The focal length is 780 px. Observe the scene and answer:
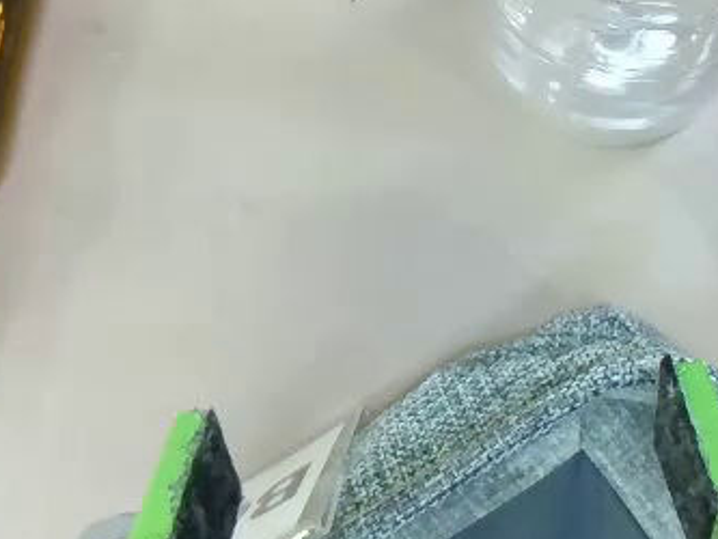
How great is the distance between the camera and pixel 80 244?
0.896 ft

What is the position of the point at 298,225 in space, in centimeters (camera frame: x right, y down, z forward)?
(-2.0, -1.4, 25.6)

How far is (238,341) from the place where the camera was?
0.853 feet

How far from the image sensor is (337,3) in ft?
0.832

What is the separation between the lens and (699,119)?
0.228 metres

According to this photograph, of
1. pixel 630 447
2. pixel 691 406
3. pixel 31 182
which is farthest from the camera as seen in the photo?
pixel 31 182

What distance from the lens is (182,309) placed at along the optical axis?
264 millimetres

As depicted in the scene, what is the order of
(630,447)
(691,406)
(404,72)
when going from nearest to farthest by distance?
(691,406) < (630,447) < (404,72)

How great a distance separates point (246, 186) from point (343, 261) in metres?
0.042

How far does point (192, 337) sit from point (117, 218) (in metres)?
0.051

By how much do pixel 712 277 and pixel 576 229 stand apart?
4.6 cm

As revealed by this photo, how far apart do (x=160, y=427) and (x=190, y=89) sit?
119 mm

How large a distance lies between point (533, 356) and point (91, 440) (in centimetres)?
16.3

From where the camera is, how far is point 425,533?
235 mm

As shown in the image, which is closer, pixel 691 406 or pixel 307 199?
pixel 691 406

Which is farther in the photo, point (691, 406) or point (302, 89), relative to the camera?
point (302, 89)

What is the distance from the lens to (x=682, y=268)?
0.229 meters

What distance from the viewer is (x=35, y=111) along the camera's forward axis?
27.8cm

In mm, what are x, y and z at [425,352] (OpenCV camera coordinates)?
(21, 27, 247)

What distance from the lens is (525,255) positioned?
0.240 m

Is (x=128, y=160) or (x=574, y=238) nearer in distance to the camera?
(x=574, y=238)

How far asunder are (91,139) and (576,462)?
0.200 meters

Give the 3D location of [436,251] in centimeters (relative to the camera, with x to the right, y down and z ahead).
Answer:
(2.4, -0.6, 24.6)
